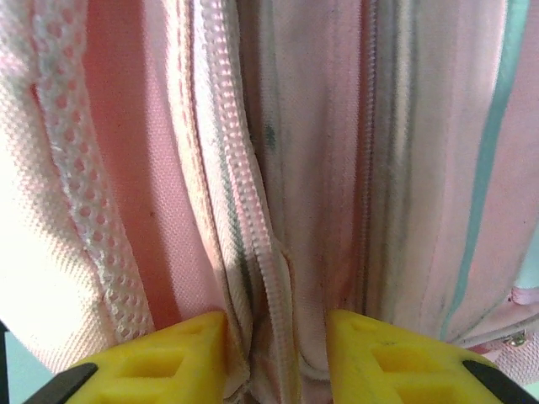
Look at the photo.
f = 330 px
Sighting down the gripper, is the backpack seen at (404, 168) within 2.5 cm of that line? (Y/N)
N
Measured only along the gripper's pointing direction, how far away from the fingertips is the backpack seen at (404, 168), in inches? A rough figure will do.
1
